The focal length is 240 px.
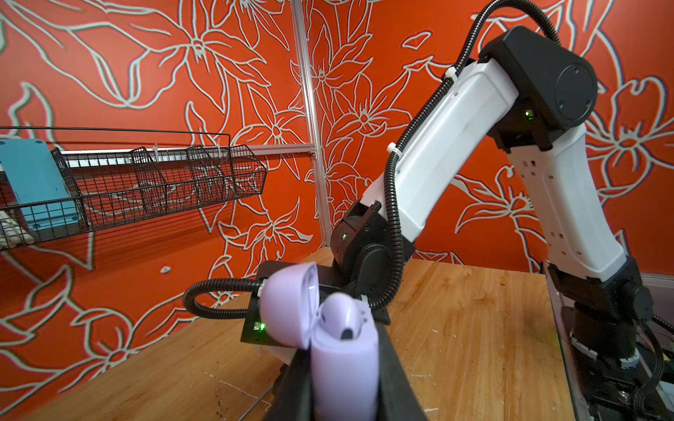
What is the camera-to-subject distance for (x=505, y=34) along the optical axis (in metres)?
0.213

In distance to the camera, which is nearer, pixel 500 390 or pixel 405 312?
pixel 500 390

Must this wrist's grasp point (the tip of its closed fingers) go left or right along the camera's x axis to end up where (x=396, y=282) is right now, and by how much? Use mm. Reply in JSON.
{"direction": "right", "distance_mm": 48}

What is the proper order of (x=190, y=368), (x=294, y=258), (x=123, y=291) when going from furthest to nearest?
(x=294, y=258)
(x=123, y=291)
(x=190, y=368)

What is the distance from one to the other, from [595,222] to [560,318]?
229mm

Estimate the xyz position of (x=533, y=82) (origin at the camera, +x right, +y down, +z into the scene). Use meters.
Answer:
(0.180, -0.106, 0.222)

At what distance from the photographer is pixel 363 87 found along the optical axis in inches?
32.83

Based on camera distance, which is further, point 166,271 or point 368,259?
point 166,271

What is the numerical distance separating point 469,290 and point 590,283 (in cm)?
25.9

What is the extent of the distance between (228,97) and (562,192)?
0.787 m

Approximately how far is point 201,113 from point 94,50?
0.210 m

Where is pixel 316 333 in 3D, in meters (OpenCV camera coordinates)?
(-0.008, 0.036, 0.069)

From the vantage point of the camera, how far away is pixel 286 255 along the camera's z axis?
0.883 meters

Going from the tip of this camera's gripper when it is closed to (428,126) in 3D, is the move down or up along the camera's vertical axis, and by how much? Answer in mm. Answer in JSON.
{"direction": "up", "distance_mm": 122}

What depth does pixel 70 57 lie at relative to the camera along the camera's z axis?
17.67 inches

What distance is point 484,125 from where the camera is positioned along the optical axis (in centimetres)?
23.8

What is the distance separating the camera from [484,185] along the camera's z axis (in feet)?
2.229

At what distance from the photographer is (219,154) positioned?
659 millimetres

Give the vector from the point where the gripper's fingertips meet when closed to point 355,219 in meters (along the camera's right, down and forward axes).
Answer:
(0.014, -0.035, 0.152)

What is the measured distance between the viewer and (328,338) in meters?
0.067

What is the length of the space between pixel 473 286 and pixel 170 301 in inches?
29.08

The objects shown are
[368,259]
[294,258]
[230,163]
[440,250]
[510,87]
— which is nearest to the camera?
[368,259]

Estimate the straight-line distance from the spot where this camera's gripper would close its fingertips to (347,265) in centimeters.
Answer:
12.5

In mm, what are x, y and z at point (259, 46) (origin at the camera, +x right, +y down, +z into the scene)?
(-279, -487, 786)

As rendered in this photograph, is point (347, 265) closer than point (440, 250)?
Yes

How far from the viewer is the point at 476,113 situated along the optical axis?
0.234 meters
